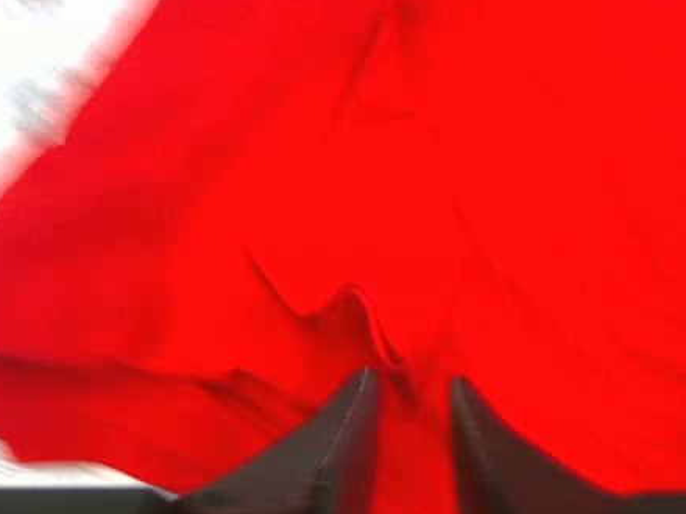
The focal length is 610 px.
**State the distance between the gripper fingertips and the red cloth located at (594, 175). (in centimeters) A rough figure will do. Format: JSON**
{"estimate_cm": 19}

